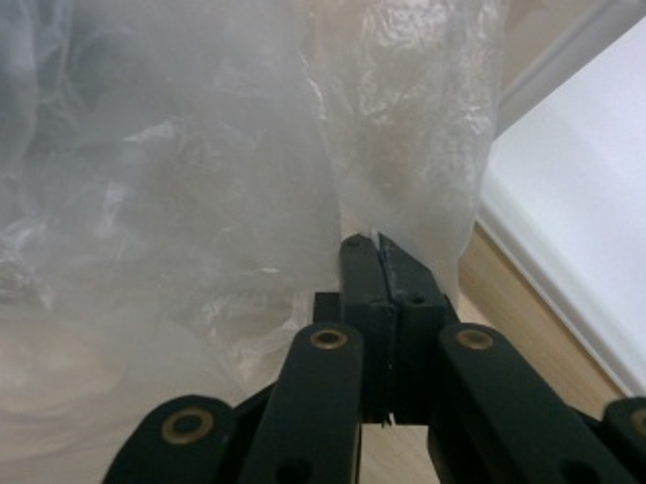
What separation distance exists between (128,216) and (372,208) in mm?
63

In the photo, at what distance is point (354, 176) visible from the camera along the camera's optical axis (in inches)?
4.78

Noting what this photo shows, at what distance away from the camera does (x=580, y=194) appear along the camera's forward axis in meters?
0.144

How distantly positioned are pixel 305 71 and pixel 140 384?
0.093m

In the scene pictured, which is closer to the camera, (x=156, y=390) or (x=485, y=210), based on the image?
(x=156, y=390)

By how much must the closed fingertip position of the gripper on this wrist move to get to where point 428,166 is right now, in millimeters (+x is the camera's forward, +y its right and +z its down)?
(8, 17, -27)

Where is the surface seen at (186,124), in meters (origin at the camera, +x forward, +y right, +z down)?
(0.116, -0.036, -0.031)

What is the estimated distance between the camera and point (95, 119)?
0.113m

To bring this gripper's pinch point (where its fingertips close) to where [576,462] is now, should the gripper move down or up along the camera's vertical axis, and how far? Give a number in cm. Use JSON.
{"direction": "down", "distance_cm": 1.8}

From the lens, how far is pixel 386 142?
0.394 ft

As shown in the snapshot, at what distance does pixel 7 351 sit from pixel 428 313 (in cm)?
10.0

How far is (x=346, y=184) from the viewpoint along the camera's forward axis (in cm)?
12.1

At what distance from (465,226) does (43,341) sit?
0.115 meters

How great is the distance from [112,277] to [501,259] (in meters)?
0.113

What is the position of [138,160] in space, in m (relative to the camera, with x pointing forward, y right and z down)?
(0.113, -0.047, -0.021)

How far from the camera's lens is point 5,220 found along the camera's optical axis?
105 millimetres

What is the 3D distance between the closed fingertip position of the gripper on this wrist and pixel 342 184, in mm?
25

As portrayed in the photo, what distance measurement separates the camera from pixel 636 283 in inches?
5.67

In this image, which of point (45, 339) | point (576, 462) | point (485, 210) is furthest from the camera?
point (485, 210)

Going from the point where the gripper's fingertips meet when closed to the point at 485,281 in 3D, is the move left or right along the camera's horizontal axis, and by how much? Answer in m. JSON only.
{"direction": "right", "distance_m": 0.039}

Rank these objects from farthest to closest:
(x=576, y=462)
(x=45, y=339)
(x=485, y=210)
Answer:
1. (x=485, y=210)
2. (x=45, y=339)
3. (x=576, y=462)

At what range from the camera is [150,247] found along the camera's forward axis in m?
0.114

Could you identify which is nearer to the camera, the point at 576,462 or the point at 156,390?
the point at 576,462

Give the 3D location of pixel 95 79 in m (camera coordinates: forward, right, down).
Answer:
(0.113, -0.058, -0.041)

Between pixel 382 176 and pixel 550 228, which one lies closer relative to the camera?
pixel 382 176

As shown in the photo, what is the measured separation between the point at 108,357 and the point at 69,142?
5.5 centimetres

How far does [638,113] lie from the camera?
0.149 metres
